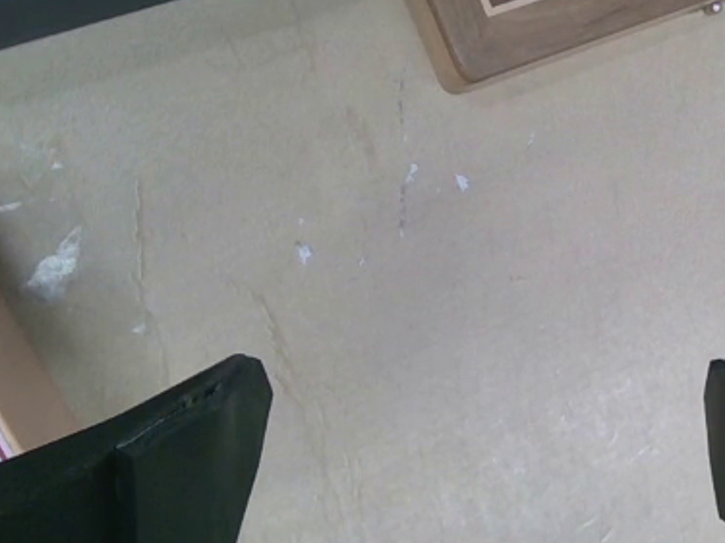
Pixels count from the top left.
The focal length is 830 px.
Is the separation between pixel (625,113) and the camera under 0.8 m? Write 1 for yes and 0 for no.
1
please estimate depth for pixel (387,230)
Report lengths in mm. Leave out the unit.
342
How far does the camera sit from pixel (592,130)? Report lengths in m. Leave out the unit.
0.360
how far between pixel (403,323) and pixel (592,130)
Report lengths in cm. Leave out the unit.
12.1
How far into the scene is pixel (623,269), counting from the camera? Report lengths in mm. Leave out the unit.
361
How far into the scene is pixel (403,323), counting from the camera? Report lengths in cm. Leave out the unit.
34.2
